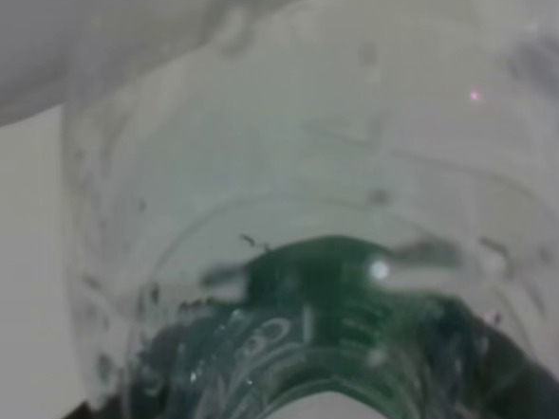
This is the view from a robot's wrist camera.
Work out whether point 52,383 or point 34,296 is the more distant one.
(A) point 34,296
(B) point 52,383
A
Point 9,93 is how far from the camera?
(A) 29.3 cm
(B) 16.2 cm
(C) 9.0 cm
A
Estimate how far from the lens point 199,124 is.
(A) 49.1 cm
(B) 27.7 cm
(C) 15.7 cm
B
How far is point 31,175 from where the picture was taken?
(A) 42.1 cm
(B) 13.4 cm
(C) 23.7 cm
C
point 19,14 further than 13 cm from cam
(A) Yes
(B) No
A
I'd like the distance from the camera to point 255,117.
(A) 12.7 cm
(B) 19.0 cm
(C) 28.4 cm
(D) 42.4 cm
C
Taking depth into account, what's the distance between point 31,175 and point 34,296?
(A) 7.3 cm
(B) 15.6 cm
A
